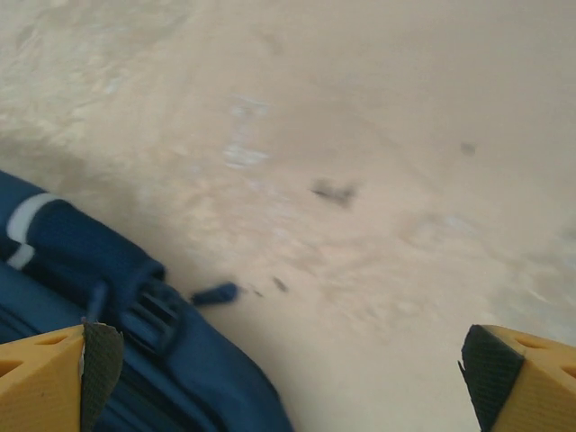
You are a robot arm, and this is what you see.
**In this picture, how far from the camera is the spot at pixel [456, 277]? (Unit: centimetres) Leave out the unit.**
23.2

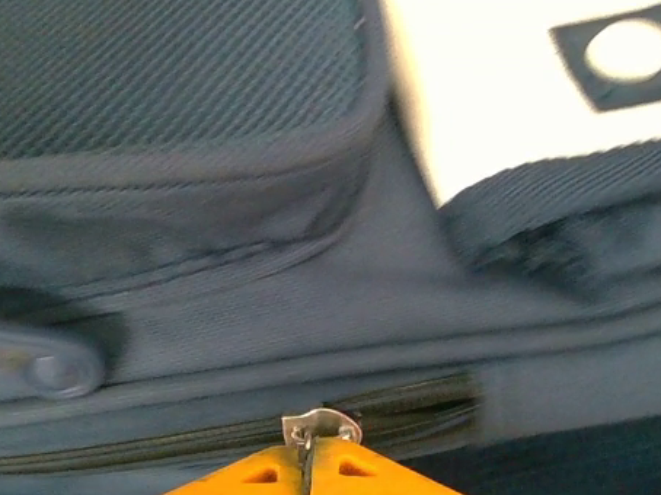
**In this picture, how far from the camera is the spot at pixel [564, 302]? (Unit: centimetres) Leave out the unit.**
10.9

